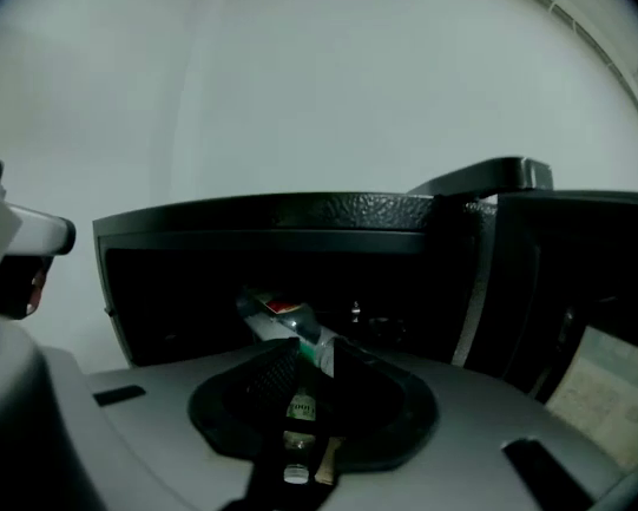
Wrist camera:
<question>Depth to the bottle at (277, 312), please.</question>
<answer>I'd say 193 millimeters.</answer>
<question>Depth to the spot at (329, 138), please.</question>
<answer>I'd say 397 millimeters.</answer>
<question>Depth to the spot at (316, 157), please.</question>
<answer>I'd say 410 millimeters.</answer>
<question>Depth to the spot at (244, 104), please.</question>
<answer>I'd say 396 millimeters.</answer>
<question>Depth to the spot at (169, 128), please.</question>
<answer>I'd say 371 millimeters.</answer>
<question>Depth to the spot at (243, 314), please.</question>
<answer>I'd say 267 millimeters.</answer>
